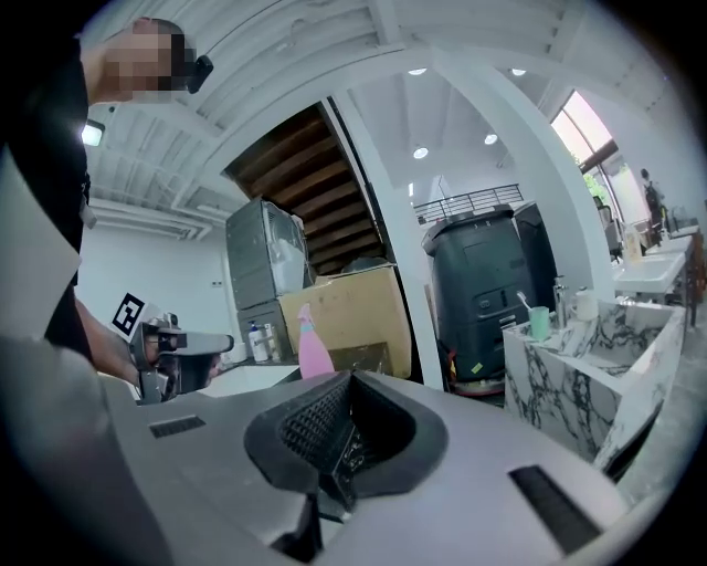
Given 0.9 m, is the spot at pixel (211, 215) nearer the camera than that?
no

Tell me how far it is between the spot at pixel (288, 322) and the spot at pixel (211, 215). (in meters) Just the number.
2.26

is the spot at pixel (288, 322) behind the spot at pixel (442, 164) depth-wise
no

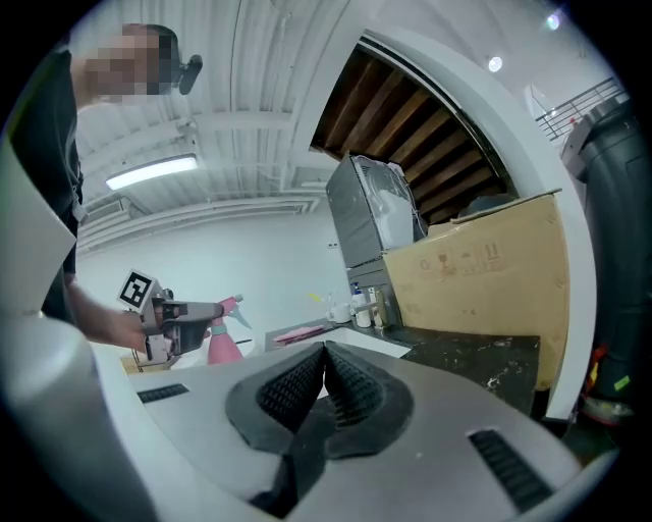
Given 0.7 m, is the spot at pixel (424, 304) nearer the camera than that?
yes

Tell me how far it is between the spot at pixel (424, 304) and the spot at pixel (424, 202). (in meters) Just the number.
2.19

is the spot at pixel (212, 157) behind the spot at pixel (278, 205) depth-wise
no

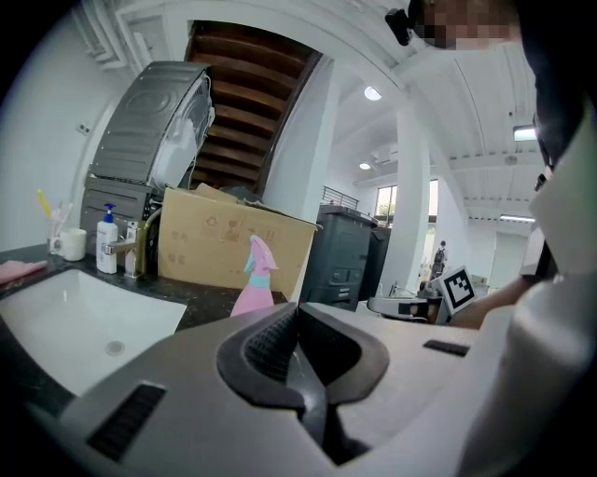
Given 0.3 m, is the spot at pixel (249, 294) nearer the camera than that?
yes

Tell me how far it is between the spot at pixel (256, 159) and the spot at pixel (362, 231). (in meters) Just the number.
1.74

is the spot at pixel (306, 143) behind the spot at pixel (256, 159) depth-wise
no

